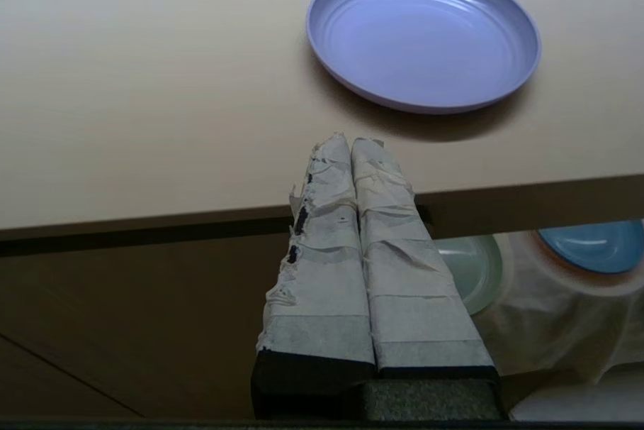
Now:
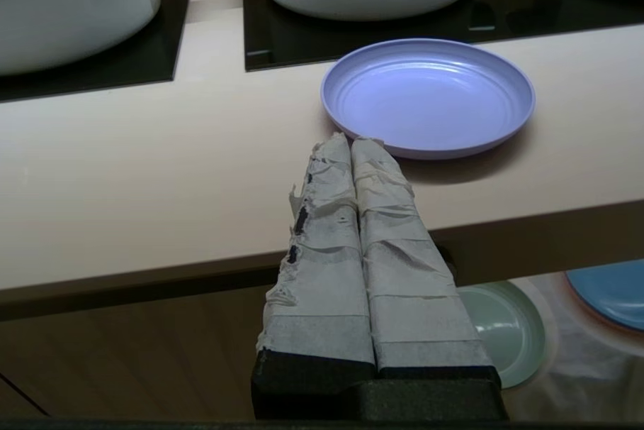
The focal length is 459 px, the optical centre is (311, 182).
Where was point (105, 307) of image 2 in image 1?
[64, 252]
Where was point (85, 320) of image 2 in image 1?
[43, 263]
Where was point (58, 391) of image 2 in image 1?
[19, 324]
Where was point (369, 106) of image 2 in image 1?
[360, 41]
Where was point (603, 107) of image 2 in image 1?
[607, 63]
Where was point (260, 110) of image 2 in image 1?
[237, 34]
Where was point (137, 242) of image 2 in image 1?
[98, 186]
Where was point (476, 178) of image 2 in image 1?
[468, 136]
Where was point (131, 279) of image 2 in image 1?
[92, 228]
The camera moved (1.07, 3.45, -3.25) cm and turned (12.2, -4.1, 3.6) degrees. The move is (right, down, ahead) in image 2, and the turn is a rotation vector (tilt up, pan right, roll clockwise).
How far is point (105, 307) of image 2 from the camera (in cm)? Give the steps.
Match in image 1: (64, 252)
Lens distortion: small
Without the rotation = (64, 252) rotated by (-12.2, 4.1, -3.6) degrees = (100, 368)
Parallax in y = 368 − 307 = 61 px
Pixels from centre = 368 − 182 = 186 px
Depth = (focal length × move down − pixels from centre × move ahead) / parallax = (459 × 3.45 − 186 × (-3.25)) / 61 = (1583.55 − (-604.5)) / 61 = 2188.05 / 61 = 35.9 cm
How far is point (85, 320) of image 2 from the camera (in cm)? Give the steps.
Match in image 1: (43, 263)
Lens distortion: small
Without the rotation = (43, 263) rotated by (-12.2, 4.1, -3.6) degrees = (78, 381)
Parallax in y = 381 − 320 = 61 px
Pixels from centre = 381 − 182 = 199 px
Depth = (focal length × move down − pixels from centre × move ahead) / parallax = (459 × 3.45 − 199 × (-3.25)) / 61 = (1583.55 − (-646.75)) / 61 = 2230.3 / 61 = 36.6 cm
